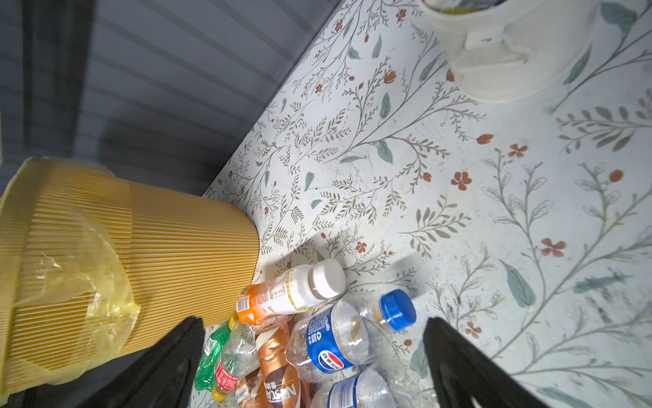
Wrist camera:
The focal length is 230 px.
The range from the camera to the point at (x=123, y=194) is 32.3 centimetres.
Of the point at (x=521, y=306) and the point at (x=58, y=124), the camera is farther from the point at (x=58, y=124).
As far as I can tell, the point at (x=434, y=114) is 24.4 centimetres from the camera.
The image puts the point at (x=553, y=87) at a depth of 18.3 centimetres.
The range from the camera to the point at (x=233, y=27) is 37.6 centimetres.
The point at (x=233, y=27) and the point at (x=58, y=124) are 35.9 centimetres apart.
